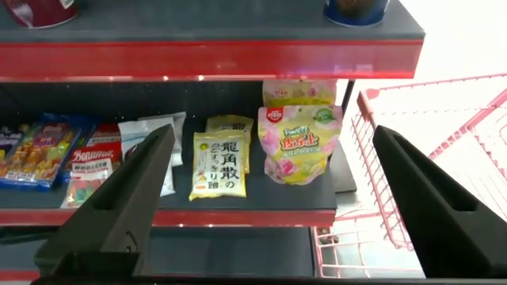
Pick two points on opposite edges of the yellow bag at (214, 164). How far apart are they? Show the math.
Real size ≈ 12.0 cm
Opposite edges: (193, 165), (241, 164)
Size in the image = √((241 - 193)² + (165 - 164)²) = 48 px
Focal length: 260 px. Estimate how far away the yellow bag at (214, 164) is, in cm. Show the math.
Distance = focal length · real size / size in the image = 260 · 12.0 / 48 = 65.0 cm
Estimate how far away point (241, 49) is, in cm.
26.7
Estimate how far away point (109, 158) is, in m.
0.62
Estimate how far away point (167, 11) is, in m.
0.31
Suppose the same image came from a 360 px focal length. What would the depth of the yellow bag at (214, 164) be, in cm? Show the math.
Distance = focal length · real size / size in the image = 360 · 12.0 / 48 = 90.0 cm
